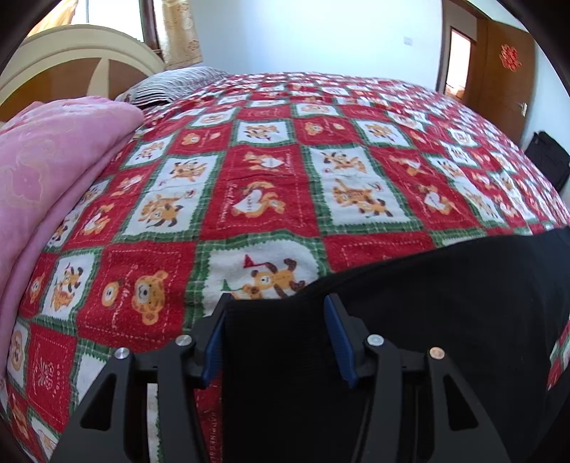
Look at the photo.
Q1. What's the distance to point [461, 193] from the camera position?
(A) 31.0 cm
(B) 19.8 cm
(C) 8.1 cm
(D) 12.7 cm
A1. B

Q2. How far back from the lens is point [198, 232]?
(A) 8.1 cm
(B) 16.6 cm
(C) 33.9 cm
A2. B

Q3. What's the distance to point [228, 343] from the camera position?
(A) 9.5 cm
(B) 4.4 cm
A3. A

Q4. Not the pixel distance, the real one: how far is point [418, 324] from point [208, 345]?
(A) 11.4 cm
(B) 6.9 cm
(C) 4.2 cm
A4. A

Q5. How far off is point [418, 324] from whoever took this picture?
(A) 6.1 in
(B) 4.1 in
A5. B

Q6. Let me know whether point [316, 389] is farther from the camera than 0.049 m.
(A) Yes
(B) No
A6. A

